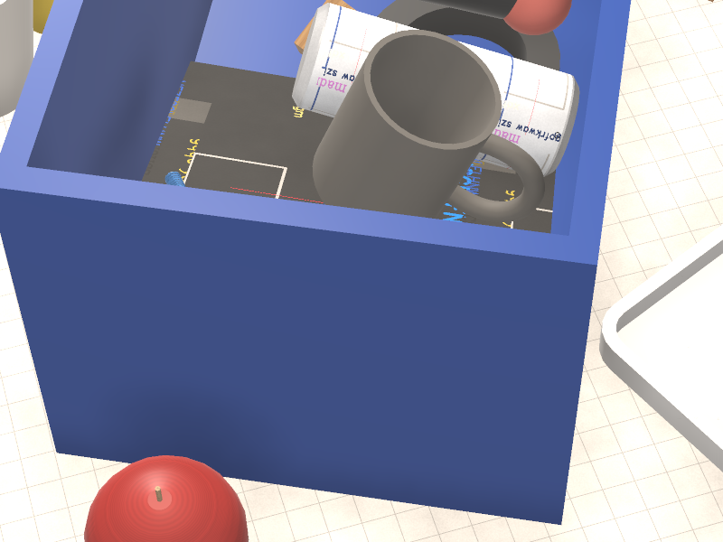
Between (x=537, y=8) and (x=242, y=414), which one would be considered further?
(x=537, y=8)

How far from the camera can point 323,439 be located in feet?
3.26

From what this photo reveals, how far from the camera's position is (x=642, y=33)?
1.22m

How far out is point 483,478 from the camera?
3.272 ft

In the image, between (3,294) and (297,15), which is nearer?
(3,294)

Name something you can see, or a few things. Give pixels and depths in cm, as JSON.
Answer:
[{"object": "mug", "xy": [431, 109], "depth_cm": 96.9}]

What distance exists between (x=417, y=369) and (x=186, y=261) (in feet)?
0.39

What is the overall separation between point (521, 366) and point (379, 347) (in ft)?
0.21

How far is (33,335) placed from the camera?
0.96 meters

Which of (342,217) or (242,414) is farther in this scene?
(242,414)

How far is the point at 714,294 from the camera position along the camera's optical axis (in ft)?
3.61

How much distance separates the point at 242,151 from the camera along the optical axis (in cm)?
101.0

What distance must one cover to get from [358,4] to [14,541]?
1.310 feet

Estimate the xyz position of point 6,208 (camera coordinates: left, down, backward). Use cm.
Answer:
(15.3, -2.7, -88.2)

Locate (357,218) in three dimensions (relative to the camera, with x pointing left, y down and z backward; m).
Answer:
(0.002, -0.022, -0.859)

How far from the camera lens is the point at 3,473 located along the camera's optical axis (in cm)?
104.2

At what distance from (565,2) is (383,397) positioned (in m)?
0.31

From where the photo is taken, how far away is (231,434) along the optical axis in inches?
39.56
